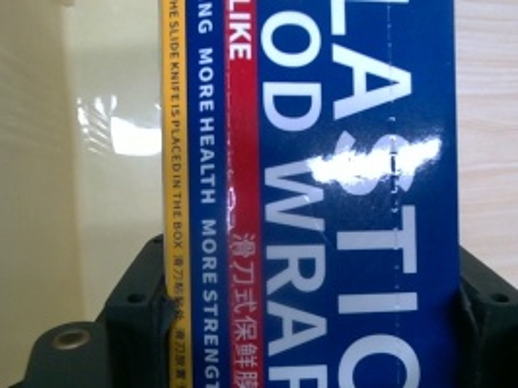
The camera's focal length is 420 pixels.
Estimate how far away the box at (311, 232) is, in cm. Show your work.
Real size ~ 5.5 cm
Opposite edges: (166, 234), (456, 231)
Apparent size = sqrt((456 - 166)**2 + (234 - 231)**2) = 290 px
Depth = focal length * real size / apparent size = 420 * 5.5 / 290 = 8.0 cm
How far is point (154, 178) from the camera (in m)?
0.329
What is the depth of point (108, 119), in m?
0.320
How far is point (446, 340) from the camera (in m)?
0.079
